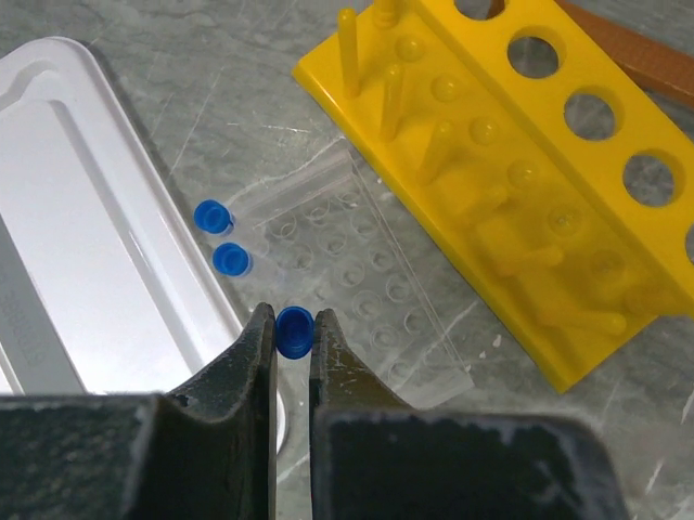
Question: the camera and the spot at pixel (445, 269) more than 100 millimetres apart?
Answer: Yes

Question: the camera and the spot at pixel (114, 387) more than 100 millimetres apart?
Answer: Yes

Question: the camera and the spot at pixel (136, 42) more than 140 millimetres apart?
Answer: Yes

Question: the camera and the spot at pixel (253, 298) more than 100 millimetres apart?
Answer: Yes

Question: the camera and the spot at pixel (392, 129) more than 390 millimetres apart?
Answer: No

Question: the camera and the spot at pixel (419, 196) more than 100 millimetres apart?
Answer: Yes

